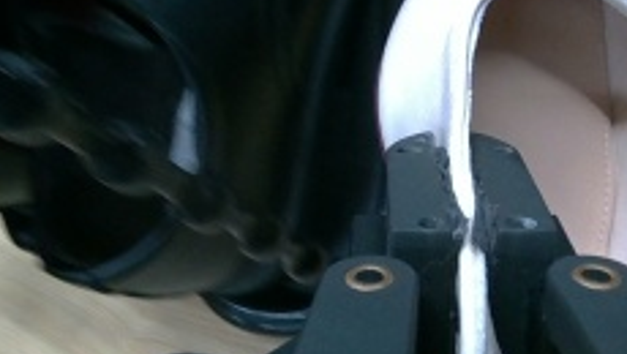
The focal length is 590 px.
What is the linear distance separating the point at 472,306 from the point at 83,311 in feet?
1.439

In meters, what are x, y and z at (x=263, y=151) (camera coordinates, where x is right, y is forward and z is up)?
(-0.017, 0.212, 0.009)

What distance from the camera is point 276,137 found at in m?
0.216

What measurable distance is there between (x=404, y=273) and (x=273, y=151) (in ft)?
0.481

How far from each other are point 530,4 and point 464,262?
0.097 m

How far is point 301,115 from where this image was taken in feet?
0.724

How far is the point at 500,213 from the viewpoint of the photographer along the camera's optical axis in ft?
0.269

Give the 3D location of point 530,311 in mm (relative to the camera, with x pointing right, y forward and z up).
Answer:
(30, 79, -19)

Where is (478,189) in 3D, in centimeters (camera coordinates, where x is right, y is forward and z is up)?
(2.6, 9.1, -0.2)

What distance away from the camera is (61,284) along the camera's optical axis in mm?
490

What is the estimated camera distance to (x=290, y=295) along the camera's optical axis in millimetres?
373

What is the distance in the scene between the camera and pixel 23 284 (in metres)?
0.512

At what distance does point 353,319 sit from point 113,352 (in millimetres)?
410

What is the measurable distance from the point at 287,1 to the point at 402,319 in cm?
16.2

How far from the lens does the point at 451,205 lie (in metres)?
0.084

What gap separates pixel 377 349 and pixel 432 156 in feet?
0.154

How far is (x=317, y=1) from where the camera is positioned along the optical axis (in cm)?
21.4

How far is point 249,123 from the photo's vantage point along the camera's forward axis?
0.678ft
